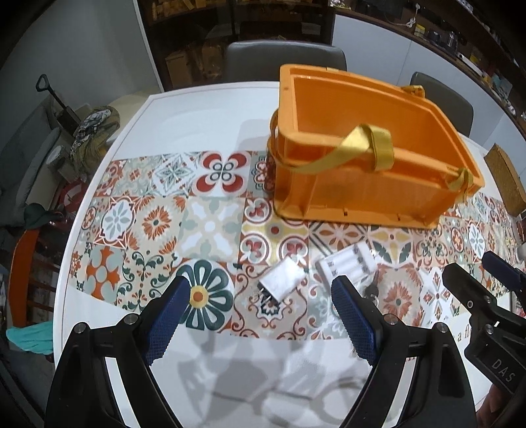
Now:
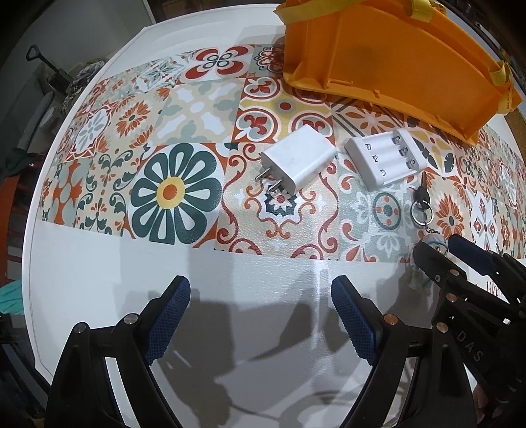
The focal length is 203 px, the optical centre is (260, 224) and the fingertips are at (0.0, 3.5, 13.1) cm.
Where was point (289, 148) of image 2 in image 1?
[275, 277]
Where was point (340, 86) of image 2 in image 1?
[317, 210]
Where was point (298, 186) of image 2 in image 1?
[281, 298]
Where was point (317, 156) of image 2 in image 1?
[293, 281]
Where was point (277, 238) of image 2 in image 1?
[268, 328]
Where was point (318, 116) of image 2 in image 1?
[298, 238]
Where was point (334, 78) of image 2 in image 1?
[312, 204]
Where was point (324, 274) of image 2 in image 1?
[297, 348]
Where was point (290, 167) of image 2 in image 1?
[276, 291]
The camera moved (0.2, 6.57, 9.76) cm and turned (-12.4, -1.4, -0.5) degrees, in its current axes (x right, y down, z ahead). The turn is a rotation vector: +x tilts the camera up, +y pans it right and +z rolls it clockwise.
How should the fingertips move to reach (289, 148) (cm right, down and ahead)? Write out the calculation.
Same point in image 1: (275, 277)
Lens distortion: too large to triangulate
Depth by eye ≈ 13.7 cm
Right of the camera ≈ 2.1 cm
Down from the camera ≈ -5.4 cm
From the fingertips = (right, down, depth) − fingertips = (2.1, -5.4, 13.7) − (0.0, 3.5, 13.1) = (2.1, -8.9, 0.6) cm
Is that point where the fingertips would close? no
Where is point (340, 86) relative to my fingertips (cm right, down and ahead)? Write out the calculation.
Same point in image 1: (317, 210)
Lens distortion: too large to triangulate
Depth by eye ≈ 16.0 cm
Right of the camera ≈ 8.2 cm
Down from the camera ≈ -14.1 cm
From the fingertips = (right, down, depth) − fingertips = (8.2, -14.1, 16.0) − (0.0, 3.5, 13.1) = (8.2, -17.6, 2.9) cm
Is that point where the fingertips would close? no
